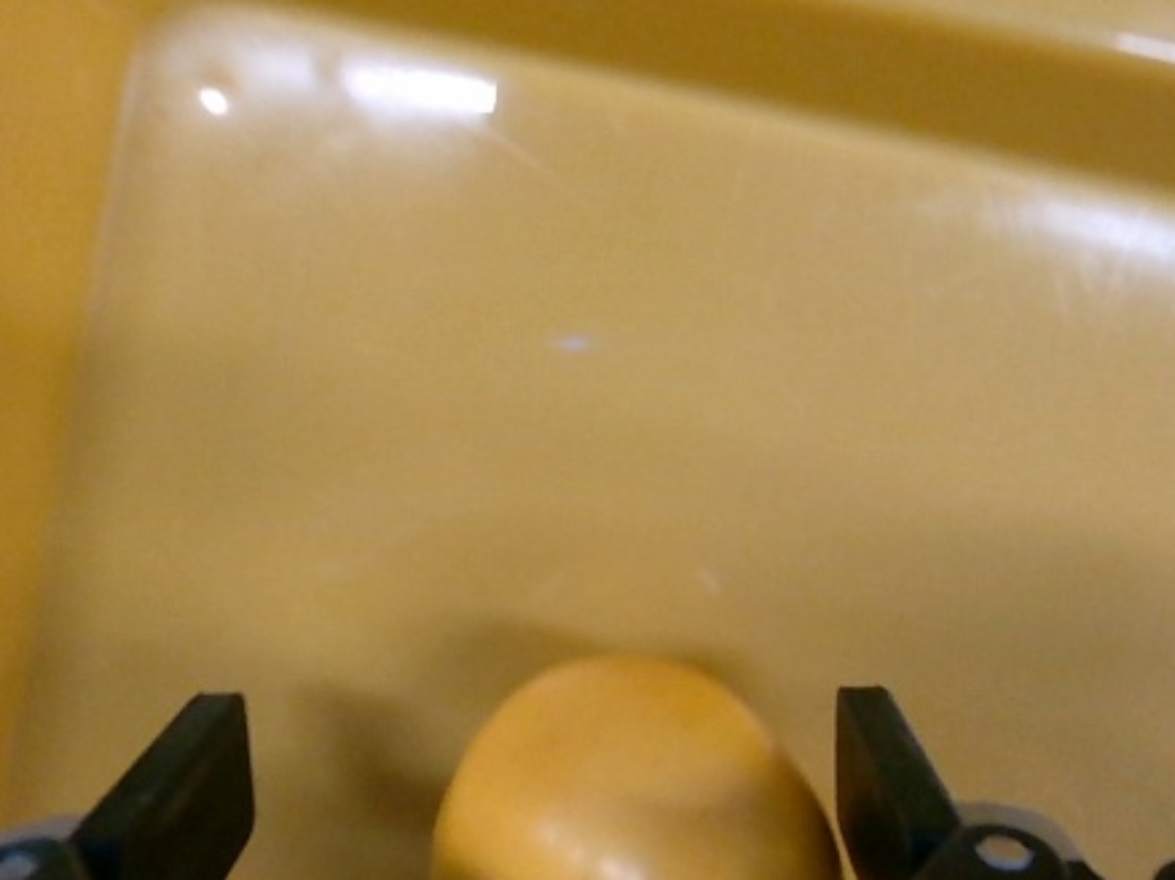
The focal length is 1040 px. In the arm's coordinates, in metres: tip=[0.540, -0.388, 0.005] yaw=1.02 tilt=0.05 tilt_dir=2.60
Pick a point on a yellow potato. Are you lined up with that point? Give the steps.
Yellow potato: pixel (631, 830)
Spot straight below the gripper: (546, 761)
Gap right in the image: about 0.013 m
Gap up in the image: about 0.006 m (measured parallel to the ground, though from here the point appears below the landing spot)
Image right, in the arm's axes = (cos(yaw), sin(yaw)) = (cos(1.02), sin(1.02)) = (0.523, 0.852)
Image up, in the arm's axes = (-sin(yaw), cos(yaw)) = (-0.852, 0.523)
Move = gap right * image right + gap up * image up = 0.013 * (0.523, 0.852) + 0.006 * (-0.852, 0.523) = (0.002, 0.014) m
New position = tip + move = (0.540, -0.388) + (0.002, 0.014) = (0.542, -0.374) m
Length of the move = sqrt(0.002^2 + 0.014^2) = 0.014 m
Lined up (within 0.02 m)? 0.014 < 0.02, so yes
